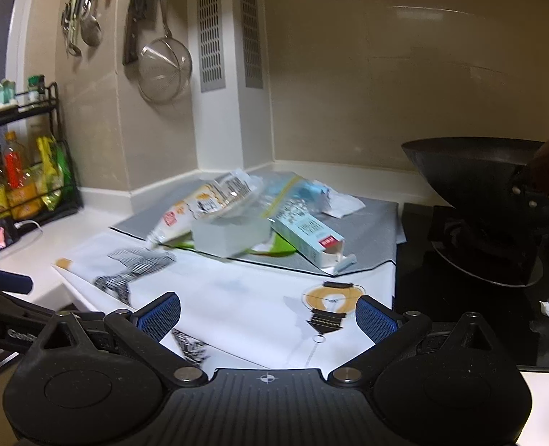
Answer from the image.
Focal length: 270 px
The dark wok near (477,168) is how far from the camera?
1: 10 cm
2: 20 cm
2
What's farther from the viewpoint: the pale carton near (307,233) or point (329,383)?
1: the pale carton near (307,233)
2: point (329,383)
1
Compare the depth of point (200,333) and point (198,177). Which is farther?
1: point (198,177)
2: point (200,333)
1
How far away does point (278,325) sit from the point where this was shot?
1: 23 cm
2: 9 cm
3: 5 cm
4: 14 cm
1
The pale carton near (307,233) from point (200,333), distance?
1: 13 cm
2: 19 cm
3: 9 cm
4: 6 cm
2
